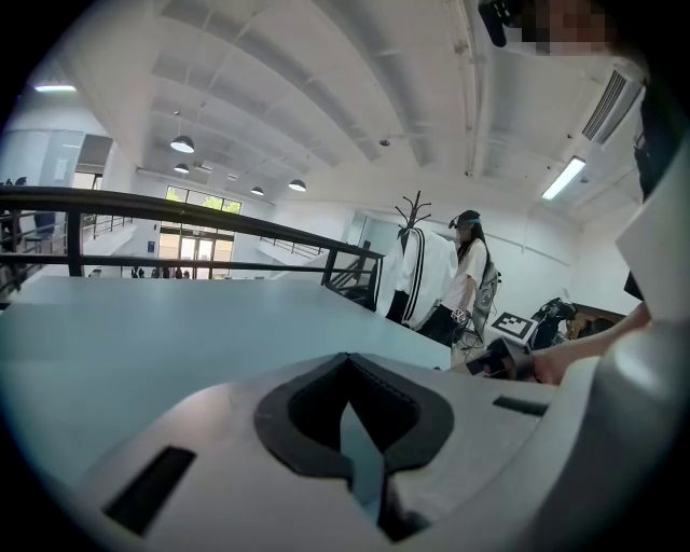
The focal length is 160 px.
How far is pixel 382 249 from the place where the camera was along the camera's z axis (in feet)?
16.21

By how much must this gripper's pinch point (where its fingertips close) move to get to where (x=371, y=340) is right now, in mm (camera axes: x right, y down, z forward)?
(71, 158, 377)

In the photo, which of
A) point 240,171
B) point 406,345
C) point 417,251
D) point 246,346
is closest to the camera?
point 246,346

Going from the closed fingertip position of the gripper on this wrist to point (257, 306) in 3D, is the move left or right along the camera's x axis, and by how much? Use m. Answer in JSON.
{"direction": "left", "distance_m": 0.294}

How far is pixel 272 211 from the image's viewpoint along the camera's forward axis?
660.6 centimetres

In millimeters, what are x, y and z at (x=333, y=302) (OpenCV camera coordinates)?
(-57, 134, 729)

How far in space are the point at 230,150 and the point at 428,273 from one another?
6.66 metres

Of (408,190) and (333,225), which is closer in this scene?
(408,190)

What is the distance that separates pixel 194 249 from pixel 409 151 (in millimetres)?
7659

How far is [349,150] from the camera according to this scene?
4020 millimetres

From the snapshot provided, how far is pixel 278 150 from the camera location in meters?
4.21

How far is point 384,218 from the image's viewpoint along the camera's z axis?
15.481 ft

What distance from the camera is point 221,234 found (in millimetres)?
5454

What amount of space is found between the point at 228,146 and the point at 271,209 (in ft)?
10.15

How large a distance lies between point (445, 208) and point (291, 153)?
4.77 m

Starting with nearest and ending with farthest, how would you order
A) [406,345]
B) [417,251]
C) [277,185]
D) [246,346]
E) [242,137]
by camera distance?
[246,346], [406,345], [417,251], [242,137], [277,185]

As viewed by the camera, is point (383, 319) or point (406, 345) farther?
point (383, 319)

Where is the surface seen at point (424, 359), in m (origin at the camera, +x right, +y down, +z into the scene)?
(0.241, 0.268, 0.440)

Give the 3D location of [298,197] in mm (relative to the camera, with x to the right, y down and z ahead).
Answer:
(-1849, -2894, 5796)

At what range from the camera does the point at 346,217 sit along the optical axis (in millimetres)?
4849

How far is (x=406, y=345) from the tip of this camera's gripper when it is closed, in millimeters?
483

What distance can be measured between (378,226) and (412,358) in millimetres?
4905

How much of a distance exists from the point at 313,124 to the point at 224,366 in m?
4.81

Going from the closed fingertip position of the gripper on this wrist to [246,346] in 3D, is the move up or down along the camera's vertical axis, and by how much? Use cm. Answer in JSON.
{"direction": "down", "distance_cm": 10.5}

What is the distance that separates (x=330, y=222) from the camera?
5173 mm

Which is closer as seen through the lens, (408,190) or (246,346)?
(246,346)

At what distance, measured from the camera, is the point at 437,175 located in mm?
3460
